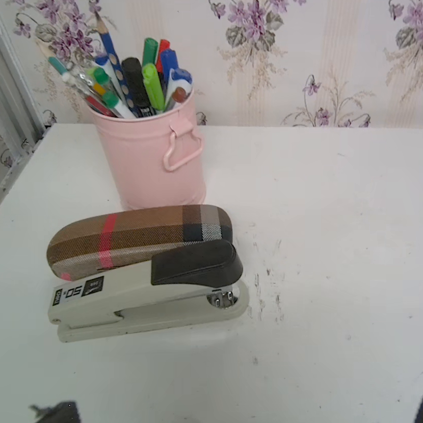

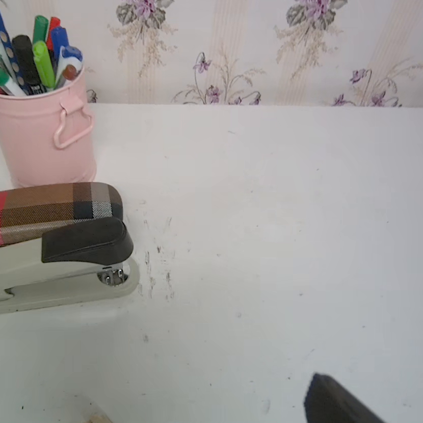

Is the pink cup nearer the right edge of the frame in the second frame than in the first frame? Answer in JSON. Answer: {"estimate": "no"}
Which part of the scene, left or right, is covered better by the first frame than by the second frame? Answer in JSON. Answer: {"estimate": "left"}
